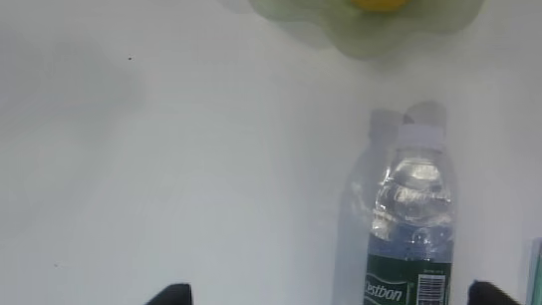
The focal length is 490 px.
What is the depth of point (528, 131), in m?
0.390
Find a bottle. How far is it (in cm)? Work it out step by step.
Location: (410, 245)
Opposite edges: (369, 247), (452, 253)
Apparent size = sqrt((452 - 369)^2 + (253 - 247)^2) = 83 px
Actual size: about 5.7 cm
Distance = focal length * actual size / apparent size = 490 * 5.7 / 83 = 33.7 cm
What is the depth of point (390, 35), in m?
0.382
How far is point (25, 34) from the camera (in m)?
0.363
